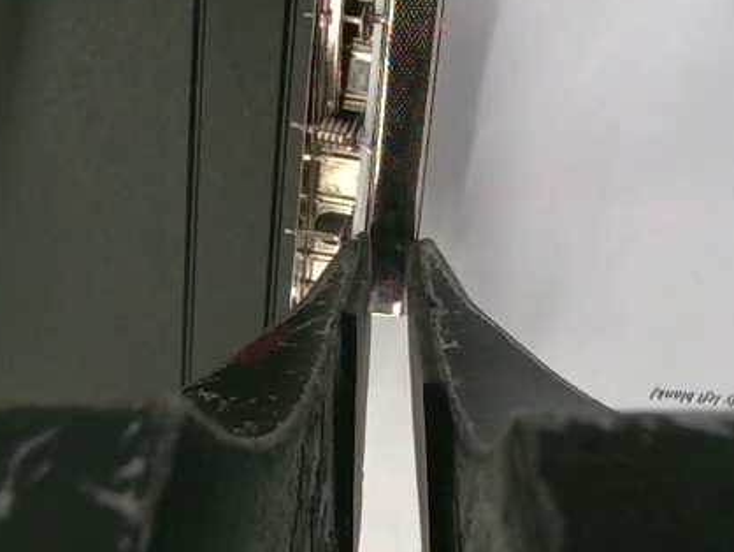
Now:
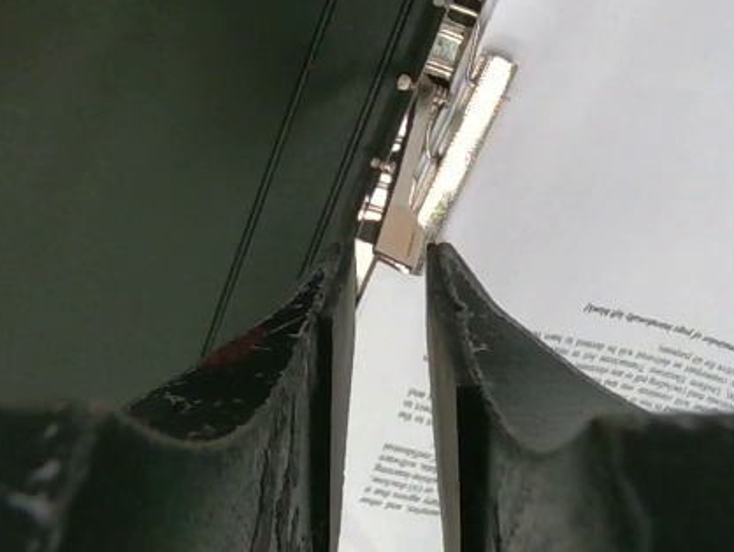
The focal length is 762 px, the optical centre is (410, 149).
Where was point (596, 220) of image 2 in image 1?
[635, 267]
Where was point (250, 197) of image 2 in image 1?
[179, 291]
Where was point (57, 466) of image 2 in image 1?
on the gripper
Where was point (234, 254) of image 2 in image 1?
[181, 358]
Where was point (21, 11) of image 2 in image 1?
out of view
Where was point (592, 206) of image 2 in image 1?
[623, 248]
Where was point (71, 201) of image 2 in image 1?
[6, 316]
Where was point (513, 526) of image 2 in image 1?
on the gripper
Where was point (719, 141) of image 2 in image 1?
out of view
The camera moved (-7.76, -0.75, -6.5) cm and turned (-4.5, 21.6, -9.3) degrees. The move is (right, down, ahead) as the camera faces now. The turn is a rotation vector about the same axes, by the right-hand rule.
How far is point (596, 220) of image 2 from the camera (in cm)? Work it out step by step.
In image 1: (635, 267)
Lens distortion: small
Corrected for the turn = (635, 267) rotated by (4.5, -21.6, 9.3) degrees = (326, 213)
Disparity in x = 326 - 596 = -270 px
Pixels from centre = 326 - 410 = -84 px
Depth = (focal length × move right - pixels from centre × move ahead) / disparity = (762 × (-7.76) - (-84) × (-6.5)) / (-270) = (-5913.12 - 546) / (-270) = -6459.12 / (-270) = 23.9 cm
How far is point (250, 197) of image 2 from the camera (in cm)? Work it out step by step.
In image 1: (179, 291)
Lens distortion: small
Corrected for the turn = (179, 291) rotated by (4.5, -21.6, 9.3) degrees = (-211, 180)
Disparity in x = -211 - 250 = -461 px
Pixels from centre = -211 - 410 = -621 px
Depth = (focal length × move right - pixels from centre × move ahead) / disparity = (762 × (-7.76) - (-621) × (-6.5)) / (-461) = (-5913.12 - 4036.5) / (-461) = -9949.62 / (-461) = 21.6 cm
